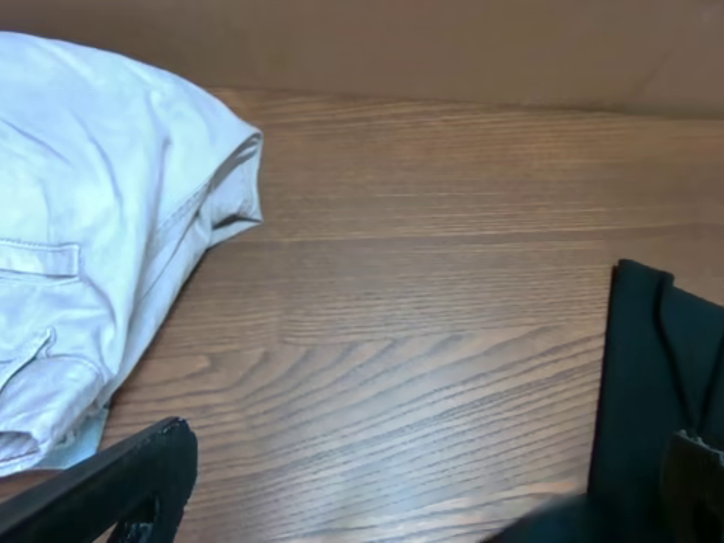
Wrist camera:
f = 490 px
How far is it, along the gripper's heading, from the fingertips to the cloth @ (104, 157) in cm?
21.5
What would it take, sideways and vertically, for the arm to point at the cloth @ (104, 157) in cm? Positive means left and down.
+19.3, -0.7
